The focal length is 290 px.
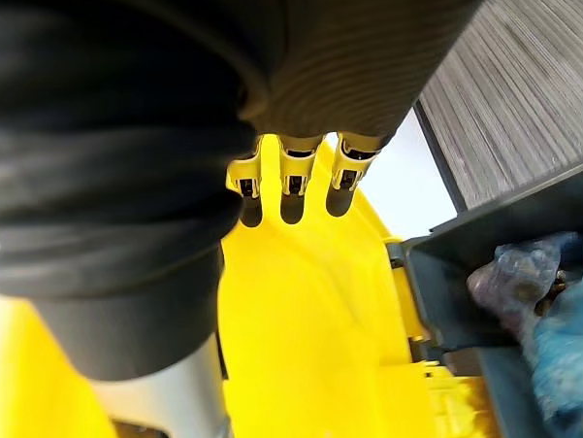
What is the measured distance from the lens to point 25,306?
0.565 ft

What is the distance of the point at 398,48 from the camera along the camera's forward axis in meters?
0.065

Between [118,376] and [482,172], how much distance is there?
0.818 metres

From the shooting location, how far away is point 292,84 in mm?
72

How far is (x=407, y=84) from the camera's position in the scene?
3.01 inches

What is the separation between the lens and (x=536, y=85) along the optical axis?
2.141 ft

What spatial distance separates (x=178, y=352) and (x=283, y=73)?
0.065m

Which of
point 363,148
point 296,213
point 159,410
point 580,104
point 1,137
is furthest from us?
point 580,104

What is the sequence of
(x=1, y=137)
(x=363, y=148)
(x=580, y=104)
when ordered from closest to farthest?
1. (x=1, y=137)
2. (x=363, y=148)
3. (x=580, y=104)

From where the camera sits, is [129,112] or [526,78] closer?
[129,112]

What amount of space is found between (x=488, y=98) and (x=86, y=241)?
0.897m

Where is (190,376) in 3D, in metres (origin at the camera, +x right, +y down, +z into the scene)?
(-0.023, 0.035, 0.063)

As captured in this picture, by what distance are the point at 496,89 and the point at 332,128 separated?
83.1 cm

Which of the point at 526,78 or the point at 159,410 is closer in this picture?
the point at 159,410

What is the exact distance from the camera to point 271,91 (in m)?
0.071

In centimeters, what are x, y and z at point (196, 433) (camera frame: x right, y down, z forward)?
(-2.3, 5.1, 6.6)

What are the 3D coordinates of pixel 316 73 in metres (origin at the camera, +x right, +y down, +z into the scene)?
(0.006, -0.033, 0.069)

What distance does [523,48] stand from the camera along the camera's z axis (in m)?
0.692

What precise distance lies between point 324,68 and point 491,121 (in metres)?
0.813

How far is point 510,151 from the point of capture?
66.7cm

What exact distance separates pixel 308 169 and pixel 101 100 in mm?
106

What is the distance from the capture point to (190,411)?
0.211ft
